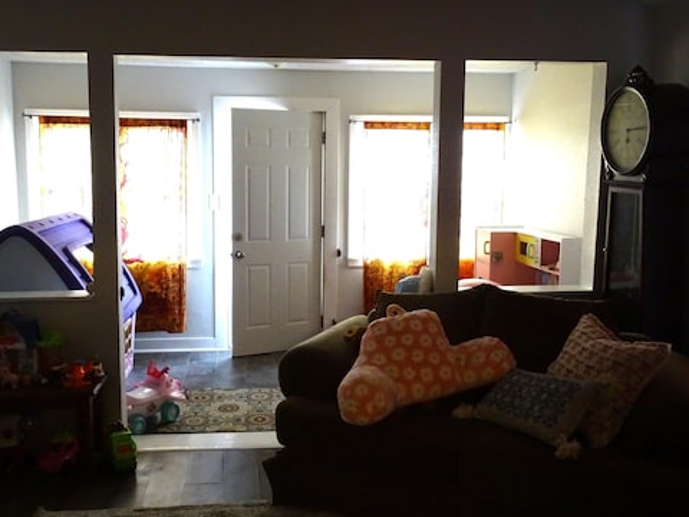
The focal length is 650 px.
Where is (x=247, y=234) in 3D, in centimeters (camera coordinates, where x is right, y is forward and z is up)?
(-77, 506, 19)

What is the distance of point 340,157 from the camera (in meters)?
5.42

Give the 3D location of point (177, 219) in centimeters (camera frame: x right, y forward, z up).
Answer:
(-136, 517, 32)

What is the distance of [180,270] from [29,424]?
2169mm

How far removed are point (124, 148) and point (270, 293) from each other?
1.66 metres

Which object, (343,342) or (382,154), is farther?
(382,154)

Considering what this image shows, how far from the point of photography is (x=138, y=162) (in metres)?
5.08

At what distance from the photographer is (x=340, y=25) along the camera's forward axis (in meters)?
3.23

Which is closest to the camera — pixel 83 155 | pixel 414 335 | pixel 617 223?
pixel 414 335

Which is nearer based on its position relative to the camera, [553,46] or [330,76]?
[553,46]

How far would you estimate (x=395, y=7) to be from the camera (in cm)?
326

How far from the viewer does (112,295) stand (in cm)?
319

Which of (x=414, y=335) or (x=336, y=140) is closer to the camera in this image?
(x=414, y=335)

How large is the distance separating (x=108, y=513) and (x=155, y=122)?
3262 millimetres

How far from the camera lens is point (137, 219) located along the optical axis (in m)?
5.11

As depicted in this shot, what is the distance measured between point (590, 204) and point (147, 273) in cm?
331

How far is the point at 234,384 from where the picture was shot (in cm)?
451

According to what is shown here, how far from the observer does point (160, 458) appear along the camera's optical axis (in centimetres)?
324

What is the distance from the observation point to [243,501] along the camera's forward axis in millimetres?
2822

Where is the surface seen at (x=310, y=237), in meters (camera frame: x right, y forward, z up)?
(-0.28, 5.34, 0.17)

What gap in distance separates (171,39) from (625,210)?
238 cm

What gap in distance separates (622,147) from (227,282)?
323 centimetres

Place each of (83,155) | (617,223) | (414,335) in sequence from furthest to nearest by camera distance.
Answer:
(83,155) → (617,223) → (414,335)
